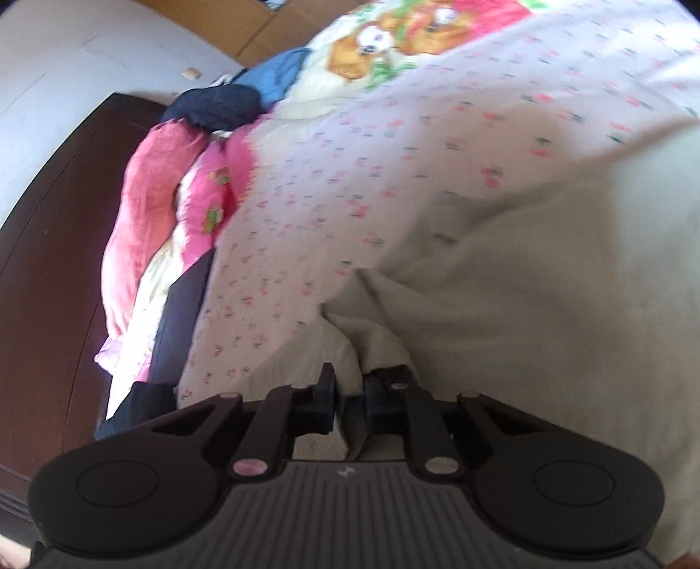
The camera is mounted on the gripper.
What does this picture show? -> A black gripper is in front of a rumpled greyish-khaki cloth on a bed with a floral sheet, with colourful bedding and dark folded fabric beyond.
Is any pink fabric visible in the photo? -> Yes, on the left and at the top.
Work out how far the point @ column 525, row 284 is from the camera's viewpoint. (in cm) -> That's 12.5 centimetres.
Can you tell how far the spot at pixel column 535, row 423 is from the camera, in cm? -> Estimated at 6.7 centimetres.
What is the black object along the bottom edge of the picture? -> It is the robot's or hand-held device's gripper.
Which sits further from the lens, the spot at pixel column 118, row 266 or the spot at pixel column 421, row 414? -> The spot at pixel column 118, row 266 is more distant.
Guess how far the spot at pixel column 574, row 94 is from the lens. (in cm) -> 13.4 centimetres or so.
